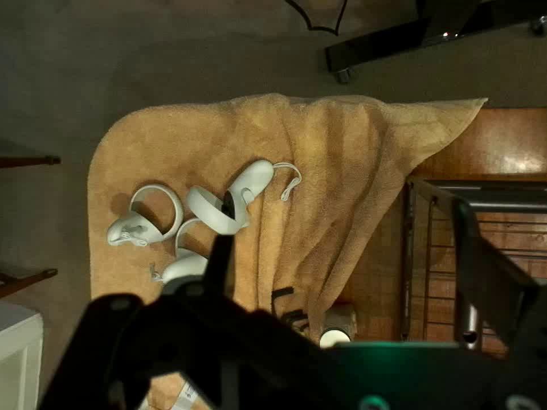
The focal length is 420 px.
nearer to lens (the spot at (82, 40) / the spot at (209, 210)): The spot at (209, 210).
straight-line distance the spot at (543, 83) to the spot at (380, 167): 90.0 centimeters.
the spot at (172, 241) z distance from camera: 69.3 centimeters.
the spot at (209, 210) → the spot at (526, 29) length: 110.1 centimeters.
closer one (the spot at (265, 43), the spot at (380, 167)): The spot at (380, 167).
